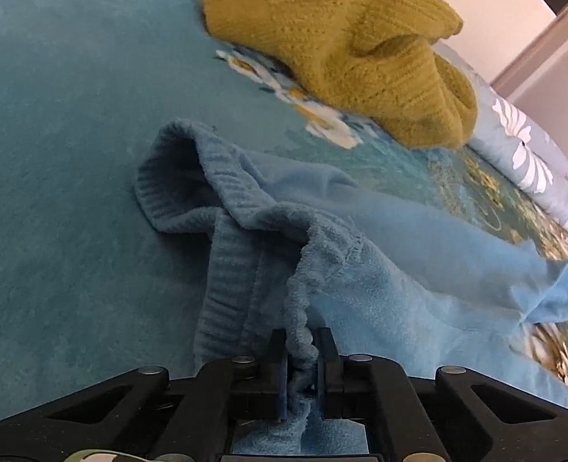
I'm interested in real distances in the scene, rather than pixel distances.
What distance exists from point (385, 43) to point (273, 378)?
16.80 inches

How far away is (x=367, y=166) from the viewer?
1.296 feet

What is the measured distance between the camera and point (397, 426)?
2.85 inches

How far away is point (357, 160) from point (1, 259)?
31.7 cm

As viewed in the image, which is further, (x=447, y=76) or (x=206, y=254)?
(x=447, y=76)

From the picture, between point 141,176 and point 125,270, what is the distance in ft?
0.17

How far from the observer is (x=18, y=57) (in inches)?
8.49

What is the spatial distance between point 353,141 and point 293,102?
0.07m

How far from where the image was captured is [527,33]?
1649 millimetres

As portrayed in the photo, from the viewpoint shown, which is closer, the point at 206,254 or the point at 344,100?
the point at 206,254

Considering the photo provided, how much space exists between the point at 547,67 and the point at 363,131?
3.49 meters

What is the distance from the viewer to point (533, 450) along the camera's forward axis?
58 millimetres

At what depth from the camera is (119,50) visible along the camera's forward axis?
28.5 centimetres

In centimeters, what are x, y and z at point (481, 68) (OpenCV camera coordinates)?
(95.5, -80.0, 181.6)

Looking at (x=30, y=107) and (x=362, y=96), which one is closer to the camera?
(x=30, y=107)

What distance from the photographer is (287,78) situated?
42.6 centimetres

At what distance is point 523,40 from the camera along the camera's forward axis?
1.68 metres

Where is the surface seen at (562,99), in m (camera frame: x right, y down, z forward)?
(2.128, -1.035, 2.658)

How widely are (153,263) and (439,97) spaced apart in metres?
0.37

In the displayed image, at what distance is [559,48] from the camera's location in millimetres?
2800

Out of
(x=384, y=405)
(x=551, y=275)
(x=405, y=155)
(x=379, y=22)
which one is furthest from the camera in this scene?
(x=405, y=155)

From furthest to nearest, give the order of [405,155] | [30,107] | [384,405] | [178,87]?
[405,155] > [178,87] > [30,107] > [384,405]

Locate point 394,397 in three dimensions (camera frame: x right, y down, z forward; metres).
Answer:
(0.024, 0.035, 0.084)
